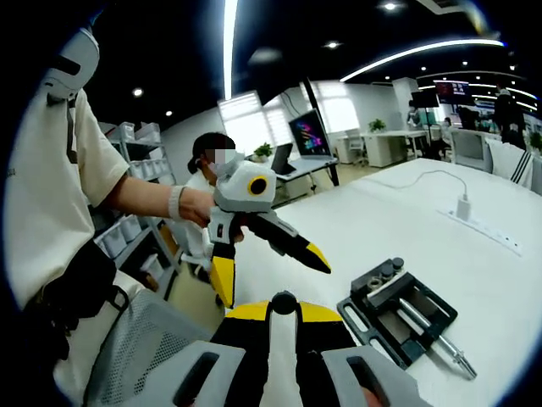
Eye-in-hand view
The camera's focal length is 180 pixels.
Operator: Depth ordering question: point x=389, y=86 in front of the dark rubber stopper near x=284, y=303 relative to the camera?
Robot: nope
Operator: distance camera point x=210, y=197
Answer in a sentence.
Robot: From where the picture was taken, point x=210, y=197 is about 26.2 centimeters away.
Operator: Can you see whether point x=230, y=260 or point x=246, y=234 is farther from the camera? Answer in a sentence.
Robot: In terms of distance to the camera, between point x=230, y=260 and point x=246, y=234 the larger belongs to point x=246, y=234.
Operator: Point x=259, y=307 — depth? Answer in a sentence.
Robot: The distance between the lens and point x=259, y=307 is 9.1 centimeters.
Operator: I need to know which of point x=390, y=109 and point x=313, y=294 is farther from the camera. Answer in a sentence.
Robot: Ranking point x=390, y=109 and point x=313, y=294 by depth, the farther comes out as point x=390, y=109.
Operator: What's the length of the vector from point x=230, y=260 to point x=313, y=294? Answer in a sentence.
Robot: From point x=230, y=260 to point x=313, y=294 it is 18.7 centimeters.
Operator: Any idea how far point x=259, y=307 is from the dark rubber stopper near x=284, y=303? Answer in a sentence.
Robot: The dark rubber stopper near x=284, y=303 lies at a distance from point x=259, y=307 of about 3.0 centimeters.
Operator: Q: distance between point x=210, y=197 and point x=246, y=234? Answer in a sentence.
Robot: The distance of point x=210, y=197 from point x=246, y=234 is about 33.1 centimeters.
